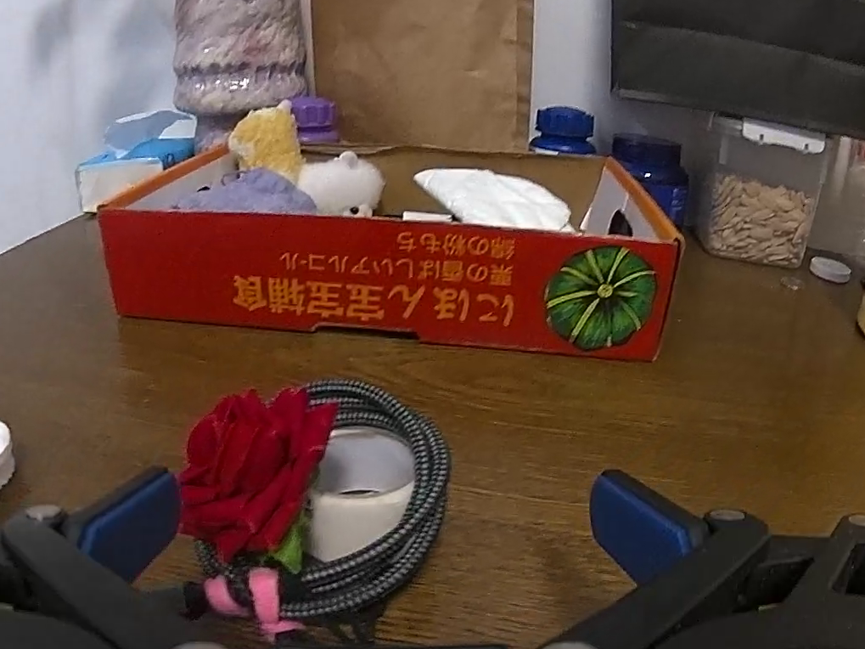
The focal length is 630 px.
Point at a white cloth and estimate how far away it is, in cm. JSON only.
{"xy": [481, 197], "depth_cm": 35.4}
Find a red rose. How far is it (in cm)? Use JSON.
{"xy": [255, 457], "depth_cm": 17.0}
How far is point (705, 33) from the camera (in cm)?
40.5
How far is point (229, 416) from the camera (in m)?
0.182
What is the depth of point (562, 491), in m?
0.233
